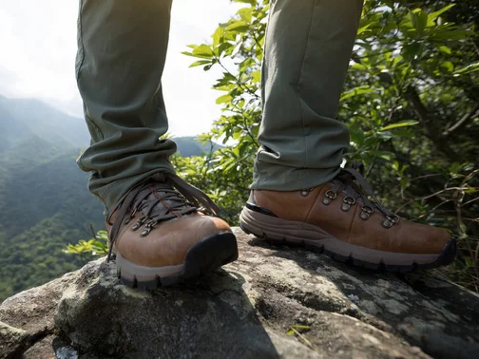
viewer distance to the brown leather hiking boot seen at [347, 226] (cm)	46.8
depth to the boot sole seen at [339, 247] (cm)	47.6
depth to point [340, 243] (cm)	47.6
depth of point [107, 54] (cm)	45.7
depth reading for point [401, 230] (cm)	43.8
measured depth of point [399, 236] (cm)	43.6
